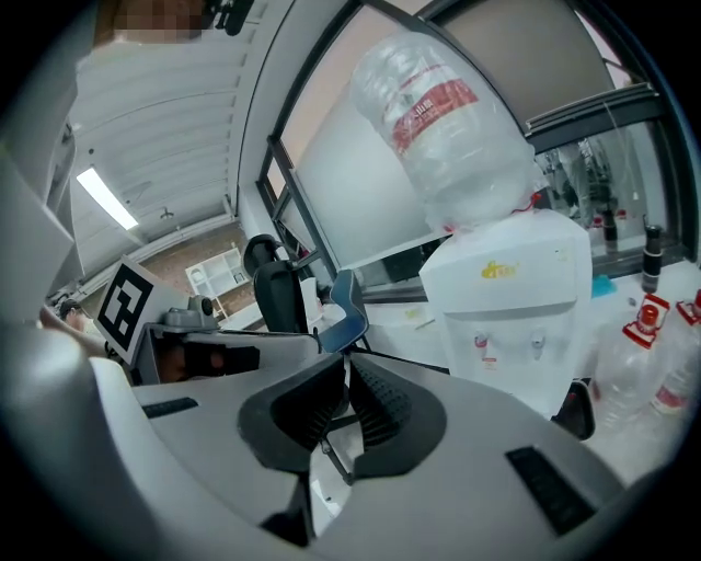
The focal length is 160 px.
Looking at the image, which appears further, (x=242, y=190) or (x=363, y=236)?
(x=242, y=190)

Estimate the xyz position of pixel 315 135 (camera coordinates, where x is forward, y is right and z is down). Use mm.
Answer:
(1220, -300, -1272)

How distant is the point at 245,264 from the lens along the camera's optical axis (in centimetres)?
49.3

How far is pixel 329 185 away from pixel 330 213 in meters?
0.260

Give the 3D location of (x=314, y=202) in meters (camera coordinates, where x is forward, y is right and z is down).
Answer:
(1.637, -0.360, -0.772)

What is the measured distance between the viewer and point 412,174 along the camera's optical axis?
30.1 cm

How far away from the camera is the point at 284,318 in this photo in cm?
47.3

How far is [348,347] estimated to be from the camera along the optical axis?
989mm

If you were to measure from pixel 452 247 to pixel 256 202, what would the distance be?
2809 millimetres

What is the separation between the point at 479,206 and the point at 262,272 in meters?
0.522

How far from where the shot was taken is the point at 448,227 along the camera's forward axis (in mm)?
308

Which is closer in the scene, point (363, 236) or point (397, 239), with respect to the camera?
point (397, 239)

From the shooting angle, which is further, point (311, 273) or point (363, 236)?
point (311, 273)

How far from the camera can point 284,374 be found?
0.072m

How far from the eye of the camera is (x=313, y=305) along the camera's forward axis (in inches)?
58.87

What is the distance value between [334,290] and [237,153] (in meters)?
2.219

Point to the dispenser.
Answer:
[509,295]

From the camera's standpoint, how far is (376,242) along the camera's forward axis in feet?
4.342
